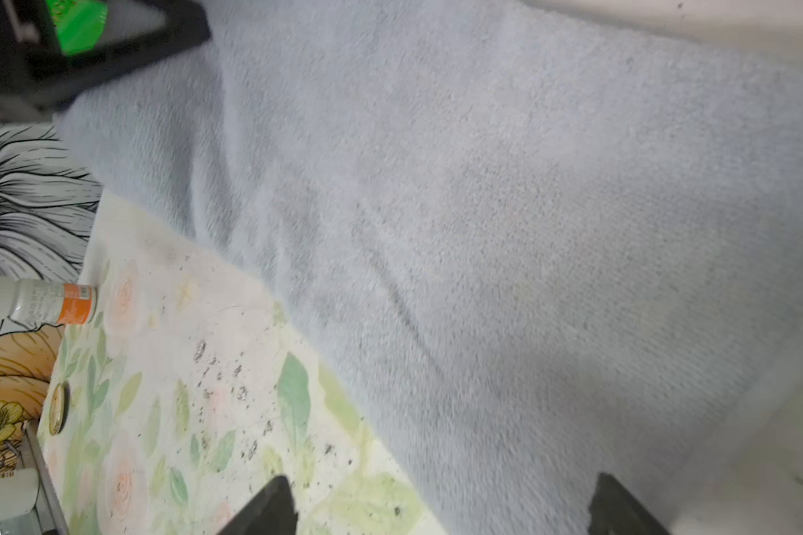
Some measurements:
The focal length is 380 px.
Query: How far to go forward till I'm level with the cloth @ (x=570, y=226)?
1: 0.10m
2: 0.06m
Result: 2
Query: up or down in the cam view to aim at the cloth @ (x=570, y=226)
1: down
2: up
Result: 2
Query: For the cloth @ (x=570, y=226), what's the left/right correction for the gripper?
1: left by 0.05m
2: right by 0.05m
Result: 2
